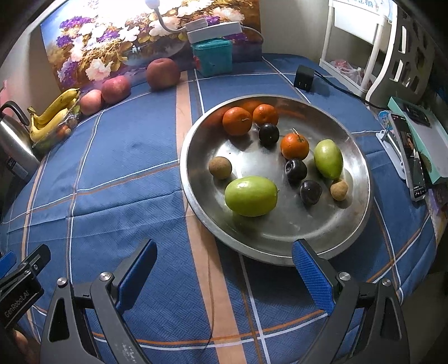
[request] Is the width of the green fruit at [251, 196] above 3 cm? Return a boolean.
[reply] True
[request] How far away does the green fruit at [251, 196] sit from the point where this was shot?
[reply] 15.1 cm
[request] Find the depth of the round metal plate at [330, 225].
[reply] 16.1 cm
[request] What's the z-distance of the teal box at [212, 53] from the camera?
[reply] 27.3 cm
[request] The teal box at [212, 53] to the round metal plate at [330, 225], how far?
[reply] 37.5 cm
